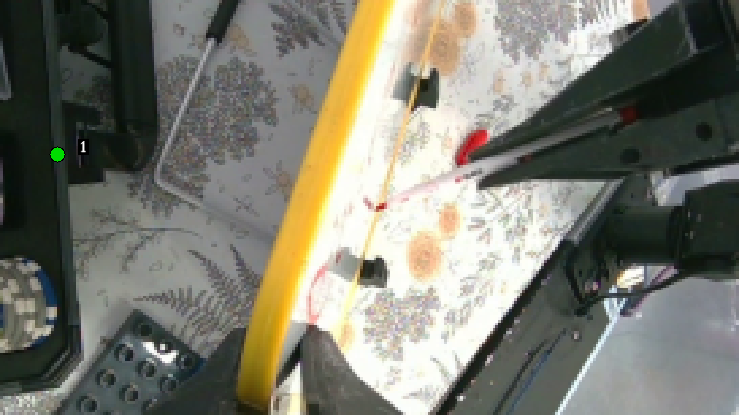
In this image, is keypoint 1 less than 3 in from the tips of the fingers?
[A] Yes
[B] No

[B]

